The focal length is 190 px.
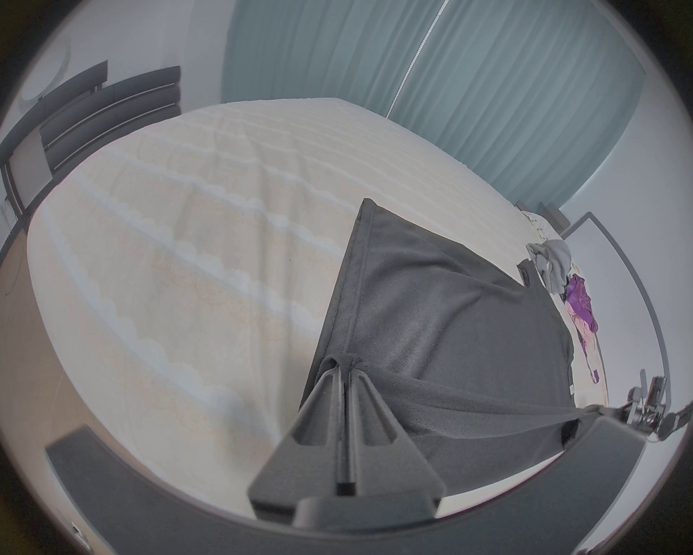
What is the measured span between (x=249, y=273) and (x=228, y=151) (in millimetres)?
221

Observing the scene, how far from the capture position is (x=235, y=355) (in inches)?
4.08

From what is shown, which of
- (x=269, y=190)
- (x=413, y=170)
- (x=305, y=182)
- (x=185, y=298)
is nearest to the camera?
(x=185, y=298)

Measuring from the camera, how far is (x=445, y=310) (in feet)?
0.576

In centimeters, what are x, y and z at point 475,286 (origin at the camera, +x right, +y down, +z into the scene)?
(17.3, 1.1, 21.9)

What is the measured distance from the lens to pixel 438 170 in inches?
20.00

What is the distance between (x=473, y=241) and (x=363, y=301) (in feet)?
0.956

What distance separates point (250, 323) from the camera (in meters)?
0.118

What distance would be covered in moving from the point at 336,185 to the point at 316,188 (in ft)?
0.113

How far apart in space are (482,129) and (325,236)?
1.569 m

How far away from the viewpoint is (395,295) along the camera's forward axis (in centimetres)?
16.9

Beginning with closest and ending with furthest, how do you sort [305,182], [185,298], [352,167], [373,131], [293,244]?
[185,298], [293,244], [305,182], [352,167], [373,131]

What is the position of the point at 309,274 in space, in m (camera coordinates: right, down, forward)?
(-0.031, -0.003, 0.155)

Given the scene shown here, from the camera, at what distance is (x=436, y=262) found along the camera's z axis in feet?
0.698

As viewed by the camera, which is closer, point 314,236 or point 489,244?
point 314,236

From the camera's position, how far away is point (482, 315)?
0.197 metres

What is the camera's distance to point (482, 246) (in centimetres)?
31.7

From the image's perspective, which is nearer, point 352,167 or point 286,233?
point 286,233

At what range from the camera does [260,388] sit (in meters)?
0.099

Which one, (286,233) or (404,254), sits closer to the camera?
(286,233)

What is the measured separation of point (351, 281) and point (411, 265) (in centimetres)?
7.7

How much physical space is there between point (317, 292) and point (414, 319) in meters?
0.089

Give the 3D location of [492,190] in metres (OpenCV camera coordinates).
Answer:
(0.822, -0.484, 0.816)
